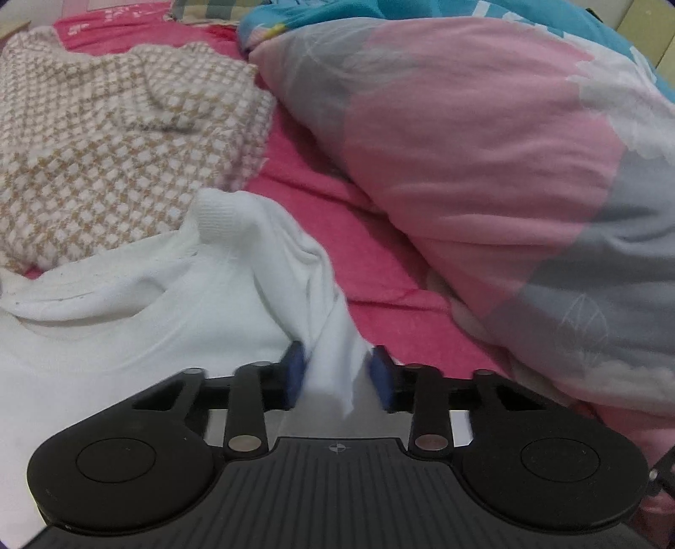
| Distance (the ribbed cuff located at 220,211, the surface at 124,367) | 0.09 metres |
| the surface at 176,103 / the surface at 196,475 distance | 0.22 metres |
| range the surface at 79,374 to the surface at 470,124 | 0.25 metres |
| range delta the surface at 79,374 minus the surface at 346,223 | -0.13 metres |
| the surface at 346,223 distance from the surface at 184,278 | 0.13 metres |
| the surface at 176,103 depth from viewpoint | 0.18 metres |
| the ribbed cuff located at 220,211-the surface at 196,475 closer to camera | the surface at 196,475 |
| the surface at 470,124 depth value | 0.15 metres |
